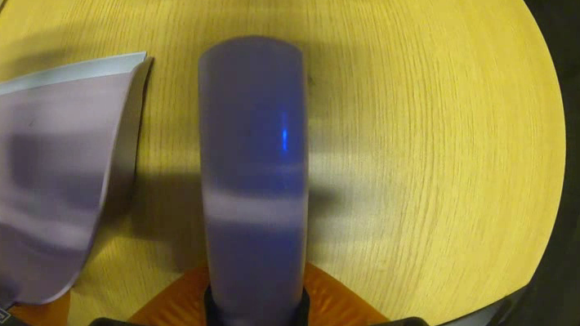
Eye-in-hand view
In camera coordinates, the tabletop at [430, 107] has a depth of 142 mm.
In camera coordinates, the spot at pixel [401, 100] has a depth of 140 mm.
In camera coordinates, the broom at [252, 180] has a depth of 79 mm.
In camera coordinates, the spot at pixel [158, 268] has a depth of 134 mm.
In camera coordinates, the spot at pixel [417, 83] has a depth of 140 mm.
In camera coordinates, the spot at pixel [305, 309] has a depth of 91 mm.
